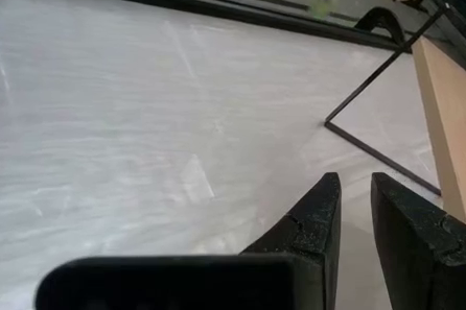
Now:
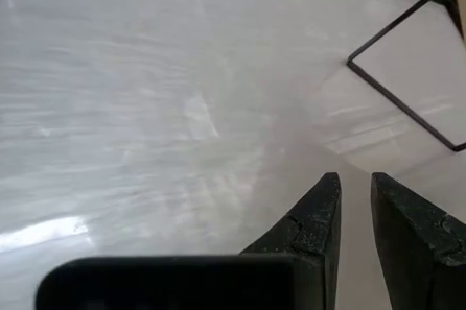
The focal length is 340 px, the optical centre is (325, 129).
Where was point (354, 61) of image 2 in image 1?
[332, 121]
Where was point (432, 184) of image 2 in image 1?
hidden
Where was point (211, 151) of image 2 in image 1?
[207, 216]
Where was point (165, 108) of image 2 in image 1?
[164, 181]
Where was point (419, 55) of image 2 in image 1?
[397, 104]
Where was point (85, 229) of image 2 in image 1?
out of view
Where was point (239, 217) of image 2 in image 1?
hidden
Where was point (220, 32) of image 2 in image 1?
[210, 108]
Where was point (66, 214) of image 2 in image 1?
hidden
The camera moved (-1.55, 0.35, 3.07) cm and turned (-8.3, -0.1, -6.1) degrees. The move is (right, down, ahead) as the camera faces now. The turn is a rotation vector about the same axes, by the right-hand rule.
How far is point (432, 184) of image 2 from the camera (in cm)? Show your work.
Same point in image 1: hidden, so can't triangulate
Depth ≈ 37.9 cm
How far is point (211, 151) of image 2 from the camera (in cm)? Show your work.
Same point in image 1: (207, 216)
Lens distortion: small
Without the rotation = (207, 216) rotated by (8.3, 0.1, 6.1) degrees = (205, 153)
Parallax in x = 205 - 211 = -6 px, too small to triangulate
Depth ≈ 22.2 cm
